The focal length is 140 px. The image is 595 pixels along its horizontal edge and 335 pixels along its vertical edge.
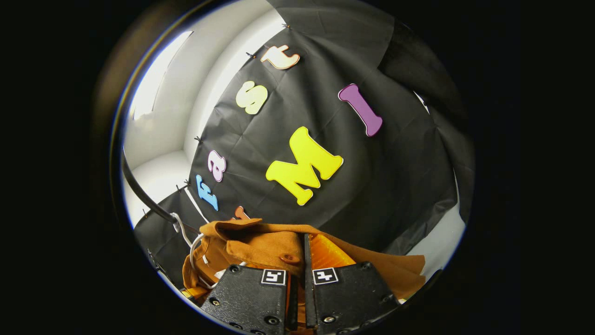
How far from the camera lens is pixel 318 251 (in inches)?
3.96

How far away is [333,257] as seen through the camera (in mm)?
88

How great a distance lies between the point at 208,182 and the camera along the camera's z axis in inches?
30.19

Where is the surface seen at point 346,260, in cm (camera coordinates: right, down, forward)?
(3.6, 6.8, 8.2)

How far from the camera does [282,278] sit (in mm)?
61

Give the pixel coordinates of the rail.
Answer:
(139, 190)

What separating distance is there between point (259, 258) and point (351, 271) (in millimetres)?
66

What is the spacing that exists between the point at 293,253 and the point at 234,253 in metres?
0.047

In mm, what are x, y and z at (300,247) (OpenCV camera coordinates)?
(3, 70, 112)

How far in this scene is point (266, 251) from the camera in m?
0.096

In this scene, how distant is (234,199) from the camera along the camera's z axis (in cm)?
76.9

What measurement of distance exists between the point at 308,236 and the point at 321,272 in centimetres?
6.5

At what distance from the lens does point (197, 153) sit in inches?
29.84

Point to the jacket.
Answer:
(260,247)

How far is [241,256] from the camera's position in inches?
3.28
